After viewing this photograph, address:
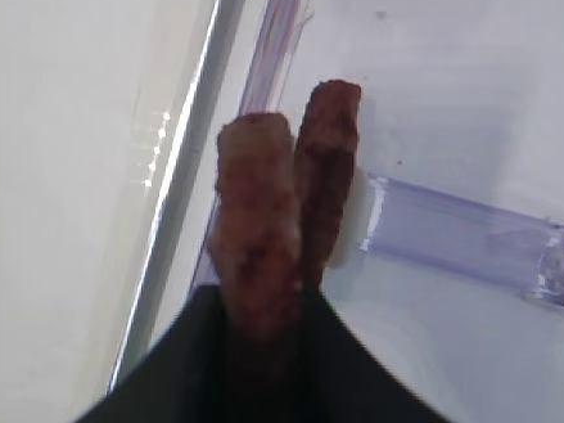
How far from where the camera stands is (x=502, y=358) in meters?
0.29

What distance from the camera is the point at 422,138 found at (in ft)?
0.91

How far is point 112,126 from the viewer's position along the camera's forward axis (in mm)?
271

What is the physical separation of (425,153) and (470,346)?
0.294 feet

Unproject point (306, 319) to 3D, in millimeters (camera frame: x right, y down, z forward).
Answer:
(4, 18, 102)

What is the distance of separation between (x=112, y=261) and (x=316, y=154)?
0.440 feet

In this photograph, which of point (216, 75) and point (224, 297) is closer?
point (224, 297)

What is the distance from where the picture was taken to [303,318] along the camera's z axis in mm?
103

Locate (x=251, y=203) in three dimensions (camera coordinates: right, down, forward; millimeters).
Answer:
(-5, -1, 103)

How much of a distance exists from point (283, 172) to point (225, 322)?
0.03 meters

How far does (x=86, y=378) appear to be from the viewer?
0.935 ft

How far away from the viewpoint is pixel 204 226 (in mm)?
281

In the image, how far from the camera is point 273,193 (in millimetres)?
104

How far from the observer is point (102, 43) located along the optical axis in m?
0.27

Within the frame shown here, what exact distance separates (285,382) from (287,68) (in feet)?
0.62

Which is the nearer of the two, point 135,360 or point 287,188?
point 287,188

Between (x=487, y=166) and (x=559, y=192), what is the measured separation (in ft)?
0.11

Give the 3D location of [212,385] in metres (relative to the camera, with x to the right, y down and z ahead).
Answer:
(-0.010, 0.025, 0.092)

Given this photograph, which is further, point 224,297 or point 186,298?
point 186,298

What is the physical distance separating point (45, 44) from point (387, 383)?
235 millimetres

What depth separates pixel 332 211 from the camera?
0.18 meters
